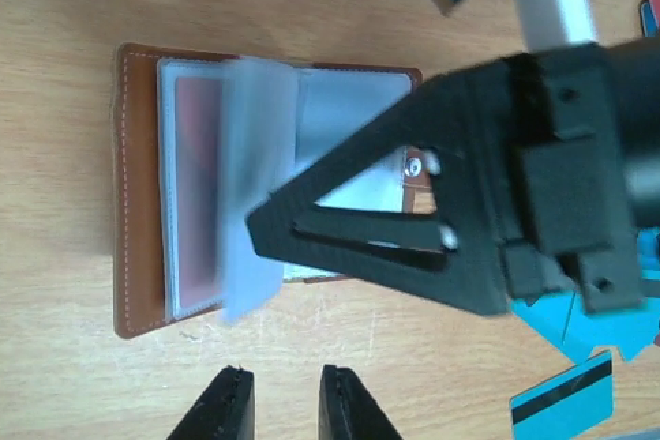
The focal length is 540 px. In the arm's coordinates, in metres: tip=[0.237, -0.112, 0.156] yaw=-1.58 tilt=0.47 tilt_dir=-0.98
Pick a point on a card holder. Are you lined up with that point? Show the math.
Card holder: pixel (146, 289)
Where the gripper would land: (175, 248)
Offset right in the image ≈ -0.011 m
Offset up in the image ≈ -0.014 m
Image right, in the arm's axes = (cos(yaw), sin(yaw)) = (cos(-1.58), sin(-1.58)) = (-0.009, -1.000)
Image up, in the arm's axes = (-sin(yaw), cos(yaw)) = (1.000, -0.009)
Move = offset right × image right + offset up × image up = -0.011 × (-0.009, -1.000) + (-0.014) × (1.000, -0.009) = (-0.014, 0.011) m
Goal = tip + move = (0.237, -0.112) + (-0.014, 0.011) = (0.223, -0.101) m
Distance to move = √((-0.014)² + 0.011²) = 0.018 m
Lined up (within 0.02 m)? 0.018 < 0.02, so yes
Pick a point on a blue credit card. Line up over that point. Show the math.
Blue credit card: pixel (558, 409)
Where the gripper would land: (175, 248)
Offset right in the image ≈ 0.252 m
Offset up in the image ≈ -0.144 m
Image right, in the arm's axes = (cos(yaw), sin(yaw)) = (cos(-1.58), sin(-1.58)) = (-0.009, -1.000)
Image up, in the arm's axes = (-sin(yaw), cos(yaw)) = (1.000, -0.009)
Move = offset right × image right + offset up × image up = 0.252 × (-0.009, -1.000) + (-0.144) × (1.000, -0.009) = (-0.146, -0.251) m
Goal = tip + move = (0.237, -0.112) + (-0.146, -0.251) = (0.091, -0.363) m
Distance to move = √((-0.146)² + (-0.251)²) = 0.290 m
Lined up before the move (within 0.02 m)? 0.290 ≥ 0.02, so no
